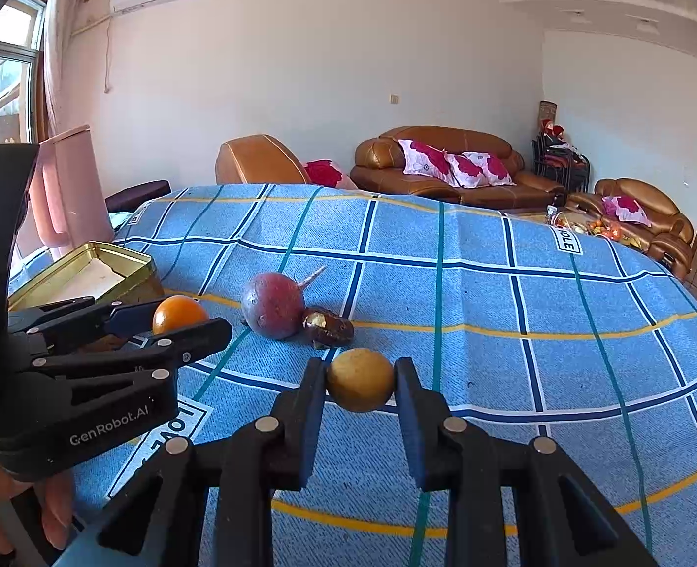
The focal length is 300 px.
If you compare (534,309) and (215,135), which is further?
(215,135)

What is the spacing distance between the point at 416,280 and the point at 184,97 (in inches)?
98.66

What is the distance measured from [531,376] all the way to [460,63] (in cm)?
350.7

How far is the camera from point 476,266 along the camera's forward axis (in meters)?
0.279

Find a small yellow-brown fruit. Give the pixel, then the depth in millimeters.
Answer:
(360, 385), 106 millimeters

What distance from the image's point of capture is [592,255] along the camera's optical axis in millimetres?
266

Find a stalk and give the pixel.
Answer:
(311, 279)

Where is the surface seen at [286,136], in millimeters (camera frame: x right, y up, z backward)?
(-530, 1239, -2314)

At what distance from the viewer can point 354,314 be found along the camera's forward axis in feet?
0.850

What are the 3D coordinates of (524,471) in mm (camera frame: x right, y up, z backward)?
(44, -47, -55)

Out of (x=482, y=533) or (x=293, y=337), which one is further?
(x=293, y=337)

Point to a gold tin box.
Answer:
(83, 252)

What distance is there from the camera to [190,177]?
7.054 feet

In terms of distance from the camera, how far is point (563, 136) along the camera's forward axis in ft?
9.501

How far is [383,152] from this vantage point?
234.3 cm

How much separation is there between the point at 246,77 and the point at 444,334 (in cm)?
255.8

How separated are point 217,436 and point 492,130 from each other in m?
3.888

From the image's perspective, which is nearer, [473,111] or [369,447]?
[369,447]

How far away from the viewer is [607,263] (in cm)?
25.7

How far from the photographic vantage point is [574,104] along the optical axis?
264.8 centimetres
